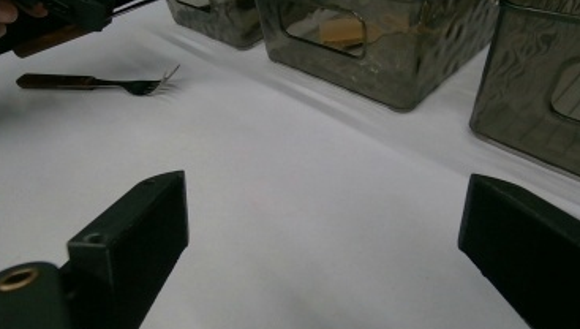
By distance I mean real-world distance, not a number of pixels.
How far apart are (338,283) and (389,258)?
0.088 ft

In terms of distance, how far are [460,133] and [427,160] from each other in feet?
0.104

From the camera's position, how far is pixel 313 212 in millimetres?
188

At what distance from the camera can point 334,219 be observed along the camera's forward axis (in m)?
0.183

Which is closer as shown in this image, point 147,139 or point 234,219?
point 234,219

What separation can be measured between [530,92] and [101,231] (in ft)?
0.624

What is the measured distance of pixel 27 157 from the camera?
0.909 ft

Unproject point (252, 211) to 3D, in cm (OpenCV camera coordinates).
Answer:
(-2.2, 2.7, 19.7)

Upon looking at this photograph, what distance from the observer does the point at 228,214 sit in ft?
0.652

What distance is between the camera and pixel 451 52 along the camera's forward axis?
233mm

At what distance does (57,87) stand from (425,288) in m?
0.386

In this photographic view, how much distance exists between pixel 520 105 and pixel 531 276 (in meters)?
0.131

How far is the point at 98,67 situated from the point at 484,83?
1.217 feet

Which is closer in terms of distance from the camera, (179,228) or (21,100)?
(179,228)

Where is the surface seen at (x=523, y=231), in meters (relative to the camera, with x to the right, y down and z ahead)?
(0.051, 0.015, 0.075)

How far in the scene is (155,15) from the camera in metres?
0.456

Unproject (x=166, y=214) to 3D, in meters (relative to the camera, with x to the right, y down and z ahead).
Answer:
(-0.029, 0.012, 0.082)

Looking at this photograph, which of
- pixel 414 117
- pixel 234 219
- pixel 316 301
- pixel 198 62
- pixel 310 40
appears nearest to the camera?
pixel 316 301

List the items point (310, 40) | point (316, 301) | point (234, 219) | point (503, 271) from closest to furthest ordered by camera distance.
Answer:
point (503, 271) < point (316, 301) < point (234, 219) < point (310, 40)

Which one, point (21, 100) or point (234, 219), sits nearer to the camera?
point (234, 219)

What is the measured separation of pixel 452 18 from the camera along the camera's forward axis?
213 mm

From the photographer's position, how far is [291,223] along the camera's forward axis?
7.32 inches

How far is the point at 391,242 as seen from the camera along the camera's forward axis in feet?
0.549
